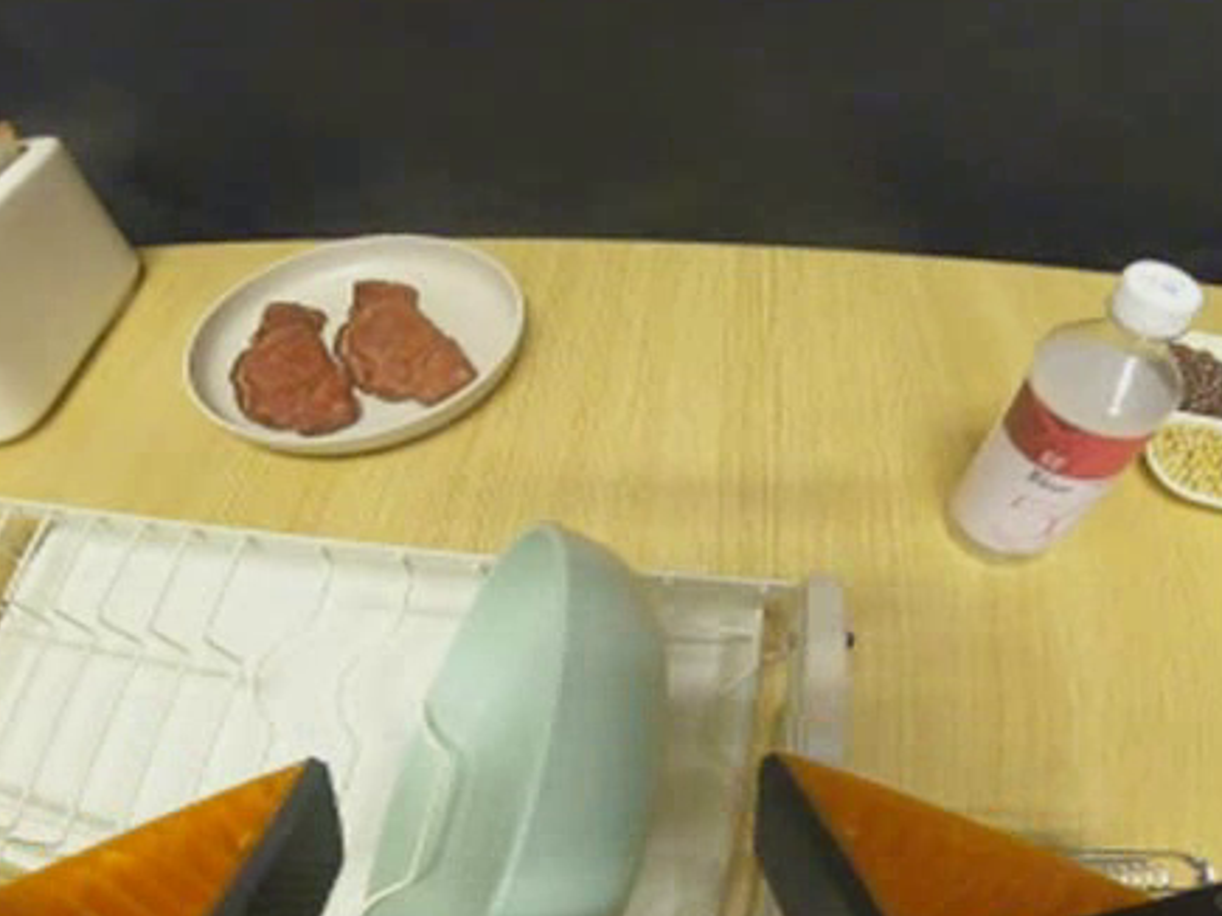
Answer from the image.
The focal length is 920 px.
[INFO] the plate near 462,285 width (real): 20.0 cm
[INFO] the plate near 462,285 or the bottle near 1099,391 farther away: the plate
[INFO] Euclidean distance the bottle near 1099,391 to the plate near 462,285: 36.2 cm
